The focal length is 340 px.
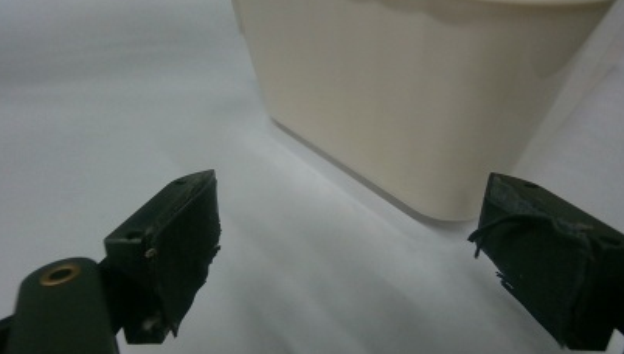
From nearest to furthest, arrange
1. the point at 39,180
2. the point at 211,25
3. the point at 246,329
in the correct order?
the point at 246,329 → the point at 39,180 → the point at 211,25

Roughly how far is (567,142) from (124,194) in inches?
9.88

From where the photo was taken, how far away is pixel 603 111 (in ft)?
0.690

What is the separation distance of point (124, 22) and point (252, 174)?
257 mm

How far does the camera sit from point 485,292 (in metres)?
0.140

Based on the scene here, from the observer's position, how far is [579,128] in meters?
0.200

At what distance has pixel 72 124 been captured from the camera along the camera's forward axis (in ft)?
0.739

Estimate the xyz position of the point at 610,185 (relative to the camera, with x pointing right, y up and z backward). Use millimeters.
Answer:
(155, -4, -173)

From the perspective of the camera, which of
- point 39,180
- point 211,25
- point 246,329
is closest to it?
point 246,329

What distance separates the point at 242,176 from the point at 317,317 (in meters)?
0.088

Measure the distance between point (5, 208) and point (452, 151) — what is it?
218 millimetres

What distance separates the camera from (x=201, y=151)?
206 millimetres

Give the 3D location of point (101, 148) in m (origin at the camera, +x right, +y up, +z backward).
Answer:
(-0.131, 0.018, -0.210)

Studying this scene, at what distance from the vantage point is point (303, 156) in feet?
0.651

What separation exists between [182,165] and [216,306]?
3.60 inches

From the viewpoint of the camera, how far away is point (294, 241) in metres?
0.160

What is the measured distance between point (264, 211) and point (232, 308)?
50 mm

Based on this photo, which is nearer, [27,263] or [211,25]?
[27,263]

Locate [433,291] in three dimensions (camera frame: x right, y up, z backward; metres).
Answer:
(0.051, -0.048, -0.141)

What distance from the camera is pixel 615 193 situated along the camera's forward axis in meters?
0.169

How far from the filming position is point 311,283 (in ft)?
0.478

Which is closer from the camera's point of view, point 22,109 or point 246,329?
point 246,329

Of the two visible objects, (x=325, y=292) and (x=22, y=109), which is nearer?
(x=325, y=292)
